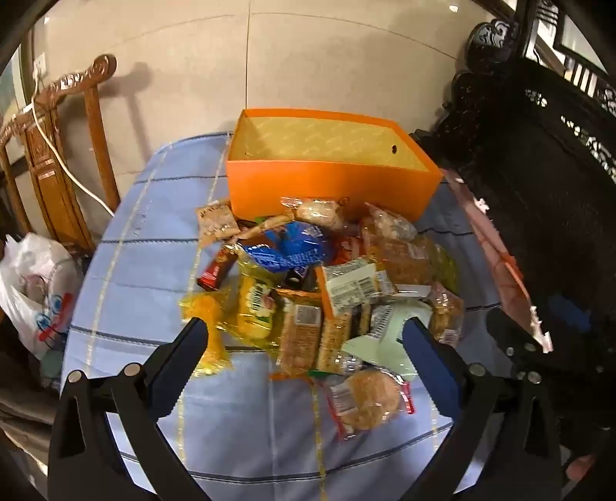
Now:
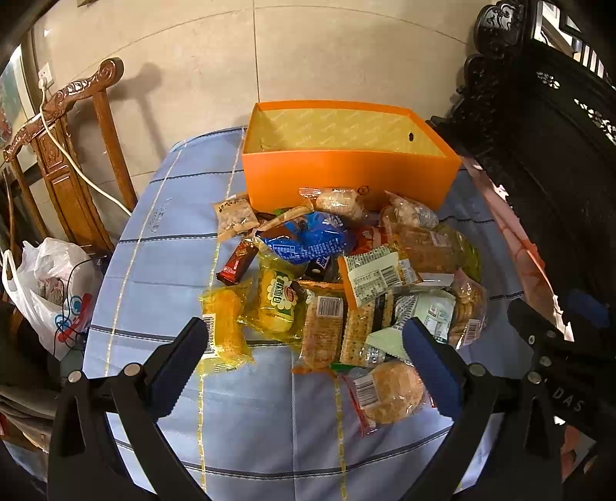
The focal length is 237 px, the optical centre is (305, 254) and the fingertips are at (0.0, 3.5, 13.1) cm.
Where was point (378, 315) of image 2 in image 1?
[354, 324]
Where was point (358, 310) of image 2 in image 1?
[335, 319]
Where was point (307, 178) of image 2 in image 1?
[289, 187]
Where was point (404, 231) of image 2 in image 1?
[383, 243]
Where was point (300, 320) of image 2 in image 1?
[278, 328]
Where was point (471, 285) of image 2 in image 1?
[448, 297]
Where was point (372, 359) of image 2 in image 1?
[348, 367]
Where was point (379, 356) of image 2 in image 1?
[356, 364]
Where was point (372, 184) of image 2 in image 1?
[353, 195]
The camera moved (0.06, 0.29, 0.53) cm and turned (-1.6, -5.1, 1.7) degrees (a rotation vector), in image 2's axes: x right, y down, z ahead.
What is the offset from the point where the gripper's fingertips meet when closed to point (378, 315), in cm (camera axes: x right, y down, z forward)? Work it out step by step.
Same point in image 1: (354, 324)
Lens distortion: small
With the camera's turn undone = (354, 324) rotated by (1.6, 5.1, -1.7) degrees = (378, 317)
Disparity in y = 317 - 315 = 2 px, too small to triangulate
Estimated depth: about 23.4 cm
Right of the camera: about 7.7 cm
Down from the camera: about 6.3 cm
Offset = (right, down, depth) - fingertips = (7.7, 6.3, 23.4) - (0.0, 3.5, 13.1) = (7.7, 2.8, 10.3) cm
Between the fingers? no
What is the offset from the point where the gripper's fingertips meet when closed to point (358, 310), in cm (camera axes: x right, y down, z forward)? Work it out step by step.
Same point in image 1: (335, 319)
Lens distortion: small
With the camera's turn undone = (335, 319) rotated by (1.6, 5.1, -1.7) degrees = (358, 312)
Disparity in y = 312 - 310 = 2 px, too small to triangulate
Estimated depth: about 23.1 cm
Right of the camera: about 5.4 cm
Down from the camera: about 5.7 cm
Offset = (right, down, depth) - fingertips = (5.4, 5.7, 23.1) - (0.0, 3.5, 13.1) = (5.4, 2.2, 10.0) cm
Between the fingers? no
